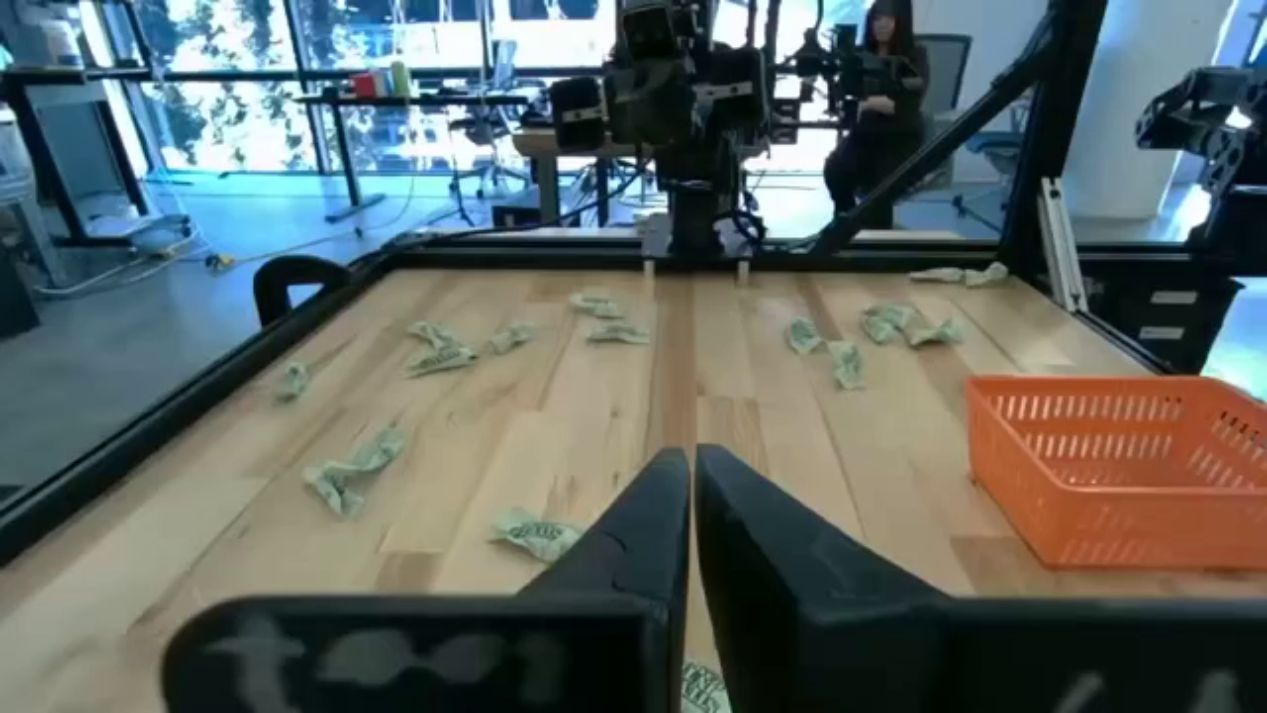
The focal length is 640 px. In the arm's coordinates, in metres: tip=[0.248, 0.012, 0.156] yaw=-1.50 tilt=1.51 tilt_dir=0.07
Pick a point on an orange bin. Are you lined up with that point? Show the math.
Orange bin: pixel (1119, 462)
Spot straight below the gripper: below the picture
Offset right in the picture ≈ 0.284 m
Offset up in the picture ≈ 0.240 m
Picture right, in the arm's axes = (cos(yaw), sin(yaw)) = (cos(-1.50), sin(-1.50)) = (0.071, -0.997)
Picture up, in the arm's axes = (-sin(yaw), cos(yaw)) = (0.997, 0.071)
Move = offset right · picture right + offset up · picture up = 0.284 · (0.071, -0.997) + 0.240 · (0.997, 0.071) = (0.259, -0.266) m
Goal = tip + move = (0.248, 0.012) + (0.259, -0.266) = (0.507, -0.254) m
Length of the move = √(0.259² + (-0.266)²) = 0.371 m
Lined up (within 0.02 m)? 0.371 ≥ 0.02, so no
